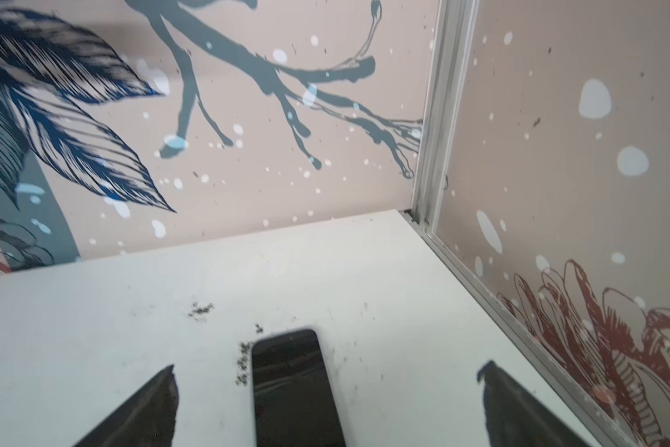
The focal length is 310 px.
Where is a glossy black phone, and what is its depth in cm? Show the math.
Location: (298, 406)
Edge pixels: (254, 413), (335, 406)
Apparent size = √((335 − 254)² + (413 − 406)²) = 81 px
Real size ≈ 7.2 cm
Distance from the camera = focal length × real size ÷ apparent size = 310 × 7.2 ÷ 81 = 27.6 cm
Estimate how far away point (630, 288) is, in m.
0.28
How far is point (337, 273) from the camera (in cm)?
42.8
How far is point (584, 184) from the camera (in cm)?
30.2
